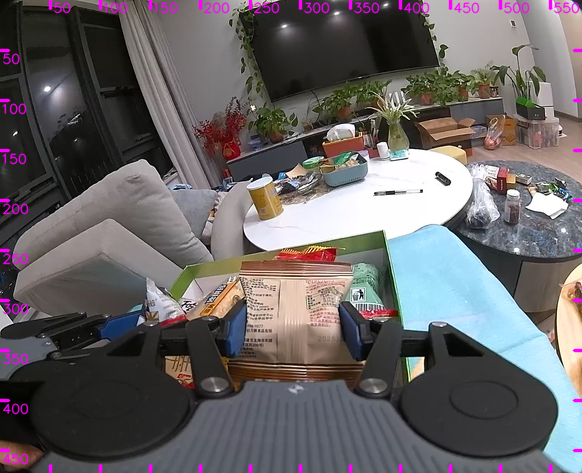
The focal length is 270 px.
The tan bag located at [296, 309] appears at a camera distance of 0.13 meters.
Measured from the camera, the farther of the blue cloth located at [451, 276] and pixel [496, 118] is pixel [496, 118].
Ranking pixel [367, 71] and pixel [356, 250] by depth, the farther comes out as pixel [367, 71].
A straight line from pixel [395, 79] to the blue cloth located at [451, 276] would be 2.32 meters long.
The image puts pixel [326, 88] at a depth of 2.05 meters.
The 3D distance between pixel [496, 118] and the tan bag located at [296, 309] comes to 2.56 meters.
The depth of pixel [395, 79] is 1.94 meters.
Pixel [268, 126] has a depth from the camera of 2.07 meters.
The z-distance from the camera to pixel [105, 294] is 0.45 meters.
